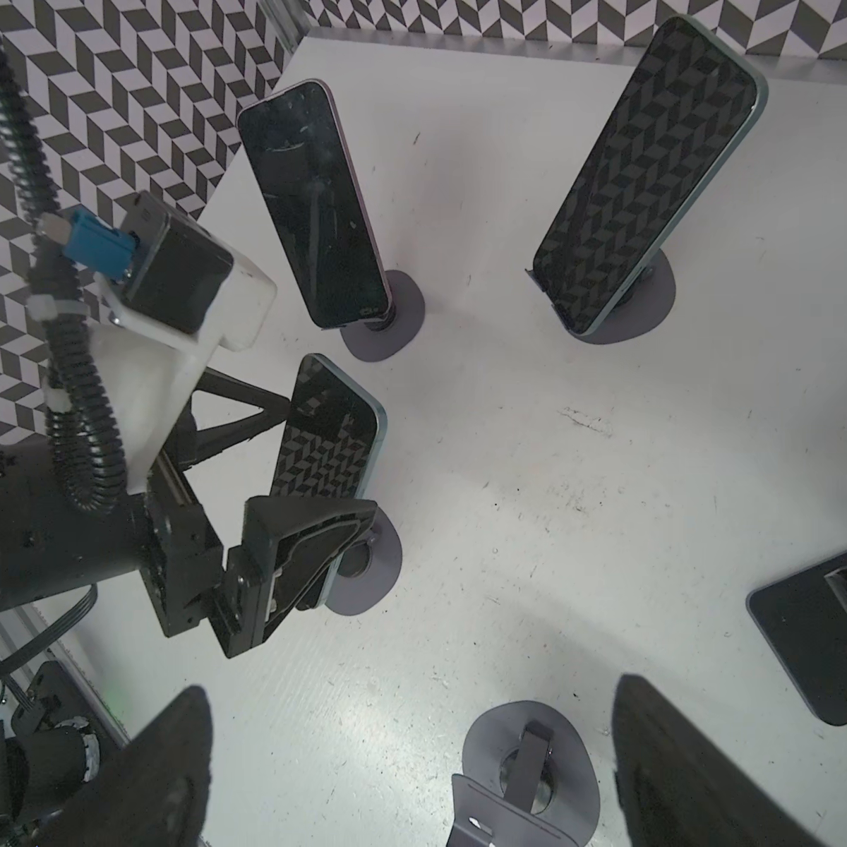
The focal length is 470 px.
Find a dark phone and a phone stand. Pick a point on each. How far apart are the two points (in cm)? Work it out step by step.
Dark phone: at (335, 421), depth: about 27.7 cm
Phone stand: at (373, 339), depth: about 43.2 cm
Difference across the image: about 7.8 cm
Depth difference = 43.2 - 27.7 = 15.5 cm
Total distance = sqrt(difference across the image^2 + depth difference^2) = sqrt(7.8^2 + 15.5^2) = 17.4 cm
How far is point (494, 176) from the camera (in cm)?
43.3
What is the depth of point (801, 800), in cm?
25.3
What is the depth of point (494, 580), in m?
0.340
